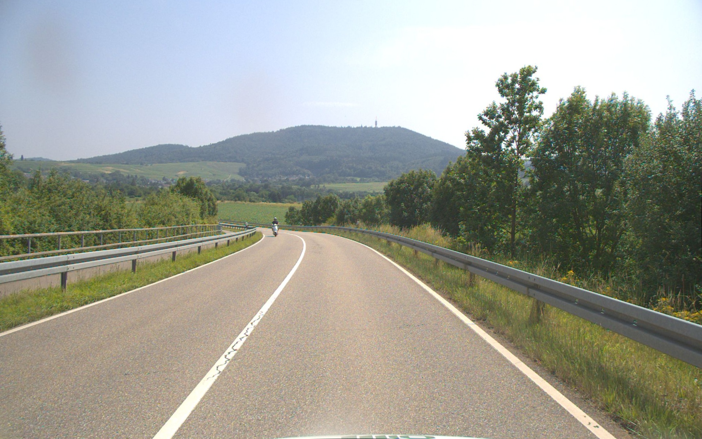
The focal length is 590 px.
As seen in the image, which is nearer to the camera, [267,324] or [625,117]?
[267,324]

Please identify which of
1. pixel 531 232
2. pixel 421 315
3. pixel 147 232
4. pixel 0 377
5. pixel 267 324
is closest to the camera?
pixel 0 377

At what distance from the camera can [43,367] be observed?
5.92m

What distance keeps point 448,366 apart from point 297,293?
243 inches

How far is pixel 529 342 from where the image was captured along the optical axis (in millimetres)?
6841

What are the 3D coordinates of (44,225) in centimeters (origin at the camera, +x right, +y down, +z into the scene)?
(-1093, 31, 2062)

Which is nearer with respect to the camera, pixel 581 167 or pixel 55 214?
pixel 581 167

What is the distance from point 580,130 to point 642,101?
2251mm

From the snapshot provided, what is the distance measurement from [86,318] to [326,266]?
33.6 feet

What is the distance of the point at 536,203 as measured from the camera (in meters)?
18.8

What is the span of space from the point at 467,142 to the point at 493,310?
41.1 feet

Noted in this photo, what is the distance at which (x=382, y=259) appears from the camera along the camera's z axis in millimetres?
20932

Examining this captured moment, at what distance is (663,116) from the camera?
11087 mm

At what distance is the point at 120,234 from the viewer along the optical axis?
2732 centimetres

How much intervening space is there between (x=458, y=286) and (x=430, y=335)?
13.1 ft

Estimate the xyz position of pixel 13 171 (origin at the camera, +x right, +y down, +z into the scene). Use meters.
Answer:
(-12.23, -1.52, 21.01)

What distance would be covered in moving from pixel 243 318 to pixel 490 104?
14720 mm

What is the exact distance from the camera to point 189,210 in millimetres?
43216

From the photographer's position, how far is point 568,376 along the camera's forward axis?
5.56m

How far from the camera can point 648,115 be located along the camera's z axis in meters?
18.1

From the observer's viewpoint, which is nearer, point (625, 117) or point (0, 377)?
point (0, 377)

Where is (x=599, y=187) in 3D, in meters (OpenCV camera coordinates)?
(7.14, -0.81, 17.36)

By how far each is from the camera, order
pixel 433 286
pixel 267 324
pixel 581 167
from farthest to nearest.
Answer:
pixel 581 167 → pixel 433 286 → pixel 267 324
